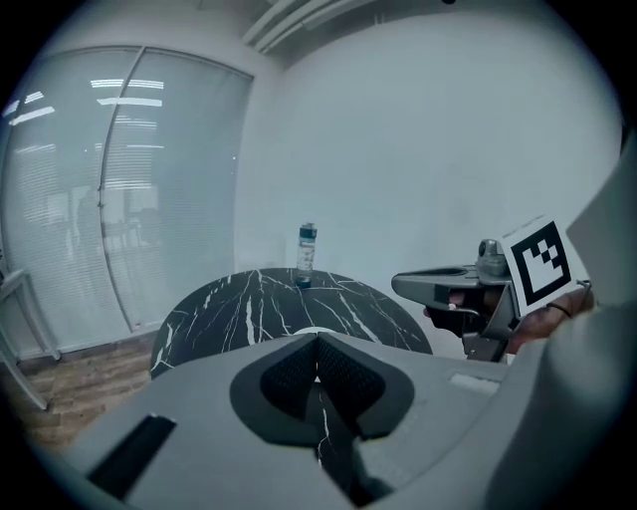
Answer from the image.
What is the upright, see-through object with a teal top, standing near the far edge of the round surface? Bottle
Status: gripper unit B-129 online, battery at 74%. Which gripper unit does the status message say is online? The gripper unit that is online is B-129.
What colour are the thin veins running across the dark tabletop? White
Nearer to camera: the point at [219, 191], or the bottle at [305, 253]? The bottle at [305, 253]
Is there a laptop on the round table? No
